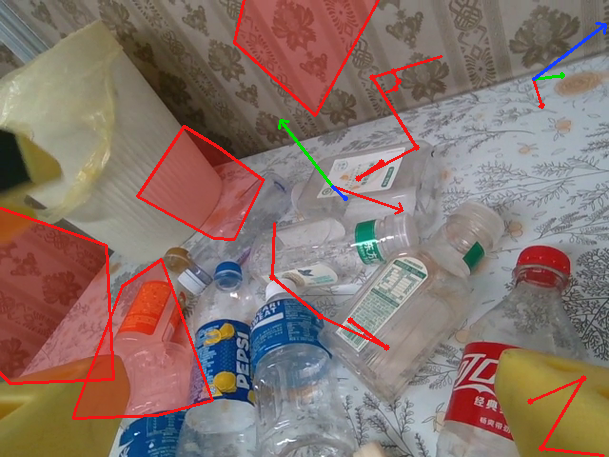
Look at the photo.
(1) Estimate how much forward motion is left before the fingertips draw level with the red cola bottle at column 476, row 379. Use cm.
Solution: Approximately 7.2 cm.
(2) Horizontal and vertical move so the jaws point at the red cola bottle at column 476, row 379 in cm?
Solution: 8.8 cm to the right; 8.2 cm down.
